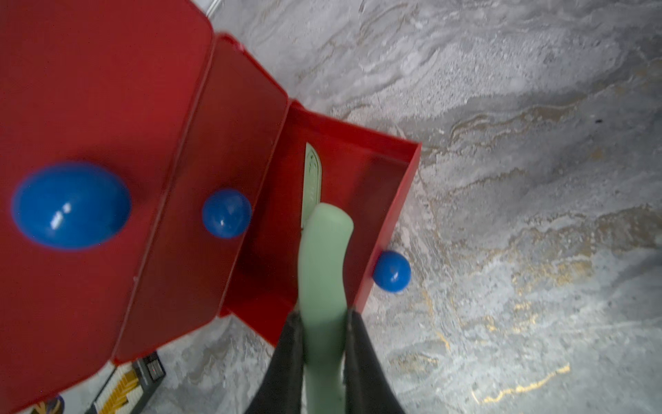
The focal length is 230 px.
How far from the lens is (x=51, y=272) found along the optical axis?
94 mm

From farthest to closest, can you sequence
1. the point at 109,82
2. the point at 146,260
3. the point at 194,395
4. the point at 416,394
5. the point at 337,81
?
the point at 194,395 > the point at 337,81 > the point at 416,394 > the point at 146,260 > the point at 109,82

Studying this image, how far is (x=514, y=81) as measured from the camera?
0.638 ft

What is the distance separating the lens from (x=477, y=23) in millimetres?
210

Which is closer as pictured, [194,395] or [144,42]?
[144,42]

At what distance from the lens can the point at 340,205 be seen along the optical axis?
0.240m

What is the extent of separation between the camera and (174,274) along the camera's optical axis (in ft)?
0.474

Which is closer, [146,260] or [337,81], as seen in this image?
[146,260]

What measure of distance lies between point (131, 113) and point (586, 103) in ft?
0.962

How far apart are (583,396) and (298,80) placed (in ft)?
1.168

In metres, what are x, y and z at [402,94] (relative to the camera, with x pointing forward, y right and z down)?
(0.230, 0.075, -0.095)

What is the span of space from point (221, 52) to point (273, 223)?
17.5 centimetres

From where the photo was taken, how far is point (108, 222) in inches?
3.35

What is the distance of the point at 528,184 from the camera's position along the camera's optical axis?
0.602ft

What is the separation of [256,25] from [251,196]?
0.257m

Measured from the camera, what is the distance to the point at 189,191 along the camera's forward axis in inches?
5.35

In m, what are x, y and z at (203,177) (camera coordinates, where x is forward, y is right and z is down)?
(0.142, -0.075, -0.011)
